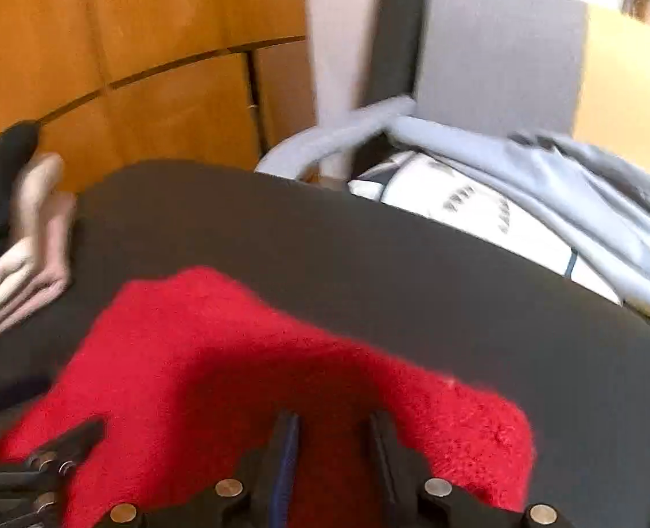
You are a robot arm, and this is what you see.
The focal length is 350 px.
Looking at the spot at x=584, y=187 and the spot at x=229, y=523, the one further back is the spot at x=584, y=187.
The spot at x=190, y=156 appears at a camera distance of 91.1 centimeters.
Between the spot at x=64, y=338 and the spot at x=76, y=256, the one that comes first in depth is the spot at x=64, y=338.
